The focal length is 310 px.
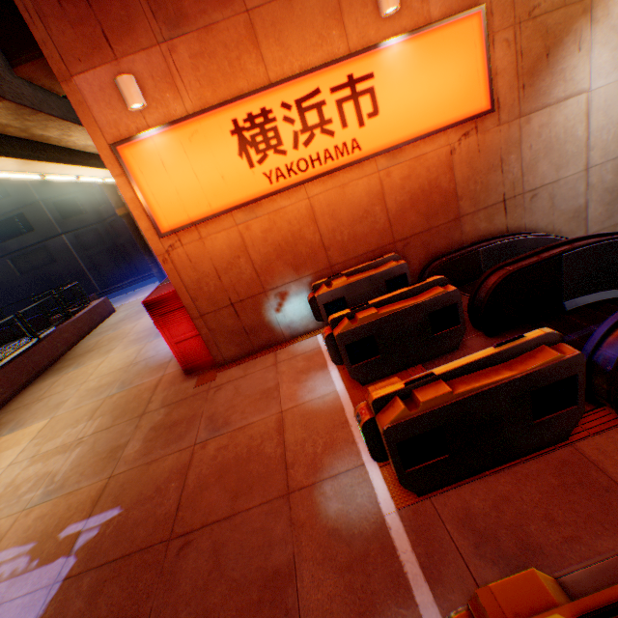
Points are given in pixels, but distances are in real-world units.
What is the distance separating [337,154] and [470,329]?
13.0 ft

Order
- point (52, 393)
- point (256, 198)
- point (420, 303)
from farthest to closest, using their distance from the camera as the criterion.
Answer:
1. point (52, 393)
2. point (256, 198)
3. point (420, 303)

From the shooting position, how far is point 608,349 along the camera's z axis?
309 cm

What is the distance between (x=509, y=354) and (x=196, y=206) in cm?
541

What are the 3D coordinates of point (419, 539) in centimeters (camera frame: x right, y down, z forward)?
(102, 213, 286)

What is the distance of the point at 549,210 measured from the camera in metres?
6.97

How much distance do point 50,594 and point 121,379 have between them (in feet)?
18.3

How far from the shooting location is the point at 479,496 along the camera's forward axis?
300 centimetres

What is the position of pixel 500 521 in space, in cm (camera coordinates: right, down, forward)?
(172, 191, 277)

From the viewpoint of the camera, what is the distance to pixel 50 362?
1194 centimetres

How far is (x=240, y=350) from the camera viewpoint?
7137 mm

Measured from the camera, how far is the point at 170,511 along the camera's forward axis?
4.07 metres

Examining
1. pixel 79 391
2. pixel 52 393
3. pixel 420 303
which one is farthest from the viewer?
pixel 52 393

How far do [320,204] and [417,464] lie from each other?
491 cm

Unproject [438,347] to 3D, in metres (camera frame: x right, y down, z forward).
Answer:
(2.06, 0.61, 4.91)

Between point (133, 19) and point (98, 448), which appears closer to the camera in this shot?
point (133, 19)

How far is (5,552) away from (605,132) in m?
13.0

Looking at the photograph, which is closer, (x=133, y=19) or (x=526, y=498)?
(x=526, y=498)

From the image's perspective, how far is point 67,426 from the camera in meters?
7.15

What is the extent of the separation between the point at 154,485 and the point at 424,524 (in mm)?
3815

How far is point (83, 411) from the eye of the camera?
24.7 ft

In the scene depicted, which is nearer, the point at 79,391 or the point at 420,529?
the point at 420,529

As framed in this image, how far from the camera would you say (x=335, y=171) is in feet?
19.2
